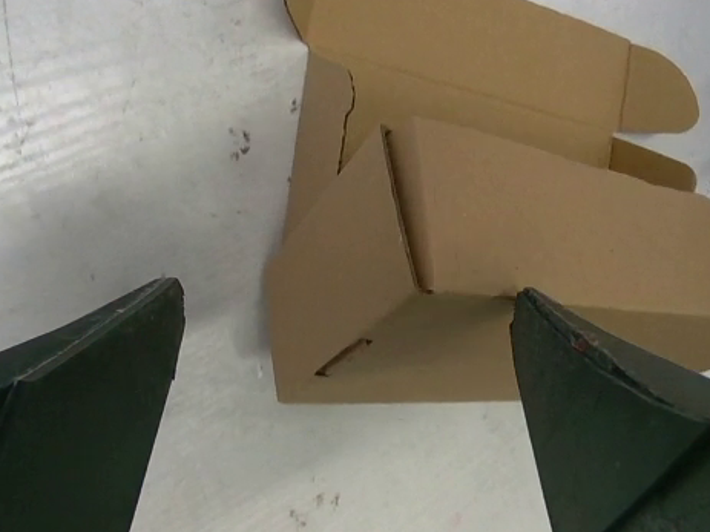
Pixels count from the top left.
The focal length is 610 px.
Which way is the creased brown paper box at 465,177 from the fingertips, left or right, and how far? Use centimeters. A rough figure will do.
3 cm right
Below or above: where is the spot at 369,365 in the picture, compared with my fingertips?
below
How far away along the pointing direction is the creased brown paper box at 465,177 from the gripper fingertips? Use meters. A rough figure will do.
0.03 m
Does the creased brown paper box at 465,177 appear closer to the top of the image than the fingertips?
yes
